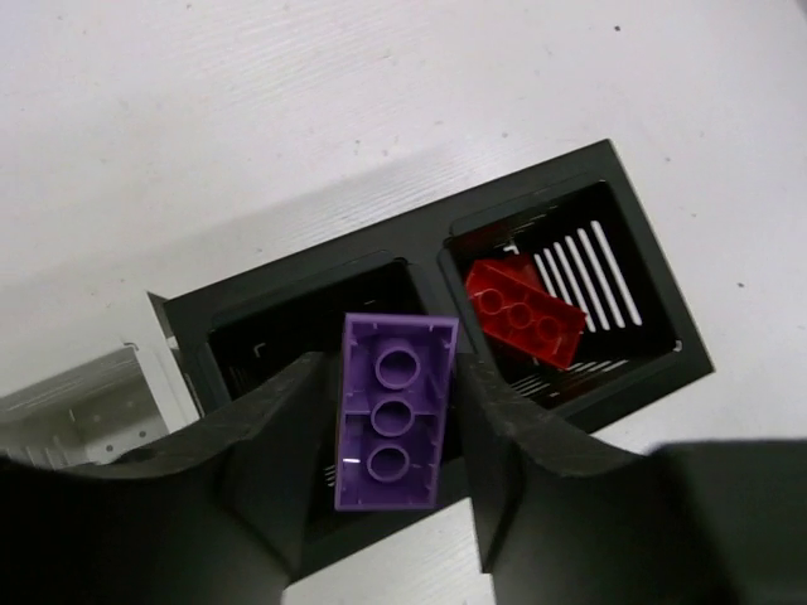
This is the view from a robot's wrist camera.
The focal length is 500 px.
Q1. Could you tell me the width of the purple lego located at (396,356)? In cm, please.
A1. About 3.0 centimeters.

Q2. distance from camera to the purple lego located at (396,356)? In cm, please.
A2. About 14.3 centimeters.

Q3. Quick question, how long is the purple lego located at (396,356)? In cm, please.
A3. About 5.7 centimeters.

